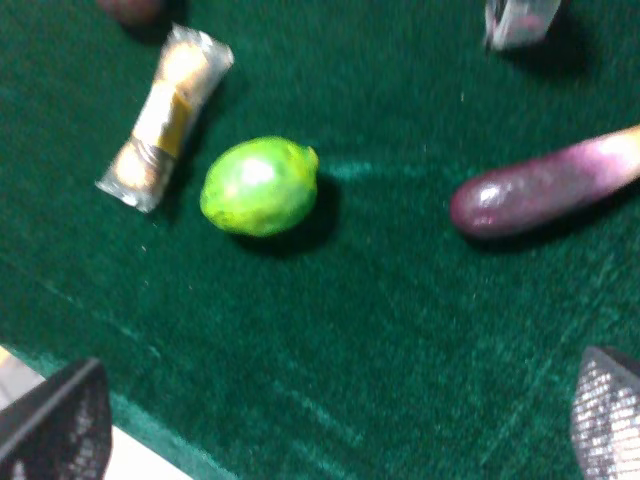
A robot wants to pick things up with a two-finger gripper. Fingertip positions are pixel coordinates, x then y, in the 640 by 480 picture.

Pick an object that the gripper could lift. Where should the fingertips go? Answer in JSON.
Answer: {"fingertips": [[257, 250], [264, 131]]}

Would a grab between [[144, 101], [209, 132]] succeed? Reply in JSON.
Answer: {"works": true}

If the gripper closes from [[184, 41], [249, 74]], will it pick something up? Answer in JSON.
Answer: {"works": false, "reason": "off_balance"}

